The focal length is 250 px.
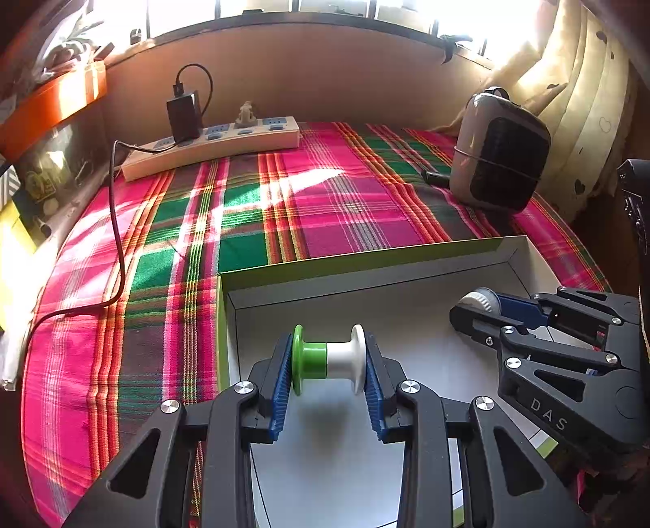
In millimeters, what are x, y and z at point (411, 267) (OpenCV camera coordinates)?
(56, -5, 156)

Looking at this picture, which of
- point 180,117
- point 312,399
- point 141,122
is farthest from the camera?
point 141,122

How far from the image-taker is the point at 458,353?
137 mm

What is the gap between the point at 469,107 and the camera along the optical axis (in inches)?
6.99

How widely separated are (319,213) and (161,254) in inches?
5.42

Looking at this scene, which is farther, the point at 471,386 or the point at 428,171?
the point at 428,171

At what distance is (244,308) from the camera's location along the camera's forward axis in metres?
0.147

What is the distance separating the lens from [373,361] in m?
0.091

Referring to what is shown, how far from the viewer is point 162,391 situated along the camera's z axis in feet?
0.364

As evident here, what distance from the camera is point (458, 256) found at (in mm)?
160

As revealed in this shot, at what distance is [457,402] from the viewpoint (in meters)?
0.068

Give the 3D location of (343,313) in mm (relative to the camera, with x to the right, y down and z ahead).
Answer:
(11, 23, 150)

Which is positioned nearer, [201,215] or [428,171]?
[201,215]

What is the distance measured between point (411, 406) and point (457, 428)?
18 mm

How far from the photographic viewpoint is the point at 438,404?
0.065 metres

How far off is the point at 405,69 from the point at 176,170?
444 mm

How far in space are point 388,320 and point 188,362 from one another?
0.123 meters
